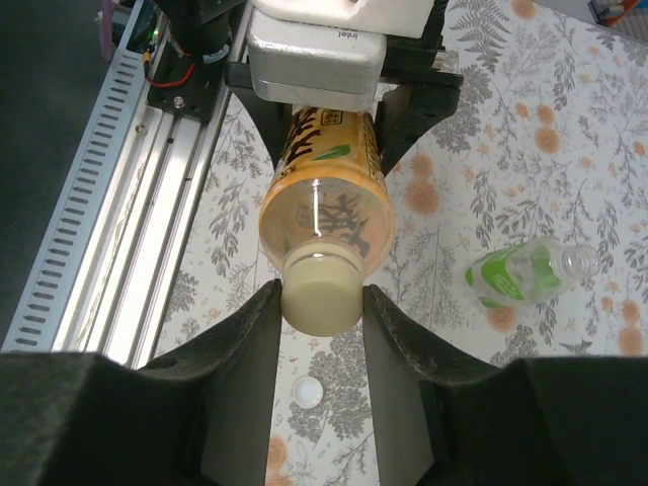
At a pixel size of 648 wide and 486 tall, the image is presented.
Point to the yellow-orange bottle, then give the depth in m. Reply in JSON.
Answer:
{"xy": [324, 207], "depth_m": 0.159}

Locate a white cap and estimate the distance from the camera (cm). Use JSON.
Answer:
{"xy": [306, 390], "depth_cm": 41.8}

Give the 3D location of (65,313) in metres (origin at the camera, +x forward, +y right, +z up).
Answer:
(0.384, -0.254, -0.070)

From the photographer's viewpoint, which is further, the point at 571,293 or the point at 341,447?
the point at 571,293

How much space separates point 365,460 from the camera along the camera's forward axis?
1.368ft

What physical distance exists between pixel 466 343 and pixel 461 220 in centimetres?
15.1

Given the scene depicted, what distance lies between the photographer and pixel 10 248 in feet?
1.26

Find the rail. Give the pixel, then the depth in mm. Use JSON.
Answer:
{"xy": [111, 201], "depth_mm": 414}

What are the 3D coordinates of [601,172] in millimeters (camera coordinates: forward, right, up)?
(570, 399, 99)

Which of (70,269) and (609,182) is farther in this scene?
(609,182)

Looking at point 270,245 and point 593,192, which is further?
point 593,192

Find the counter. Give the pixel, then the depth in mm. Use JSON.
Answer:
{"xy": [567, 133], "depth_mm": 570}

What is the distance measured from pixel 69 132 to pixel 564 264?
0.51 meters

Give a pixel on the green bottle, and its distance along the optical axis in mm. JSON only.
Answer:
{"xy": [511, 275], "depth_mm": 388}

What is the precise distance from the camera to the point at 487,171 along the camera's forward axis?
1.723 ft

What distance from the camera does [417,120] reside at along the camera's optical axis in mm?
194

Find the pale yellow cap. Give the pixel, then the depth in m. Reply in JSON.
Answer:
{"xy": [322, 309], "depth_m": 0.142}

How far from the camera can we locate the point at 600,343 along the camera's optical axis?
0.51 metres

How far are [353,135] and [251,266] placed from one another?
267 mm

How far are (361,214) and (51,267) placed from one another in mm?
367

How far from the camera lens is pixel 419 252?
48.0 centimetres

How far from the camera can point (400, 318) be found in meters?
0.11

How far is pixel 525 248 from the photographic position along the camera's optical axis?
0.38 meters
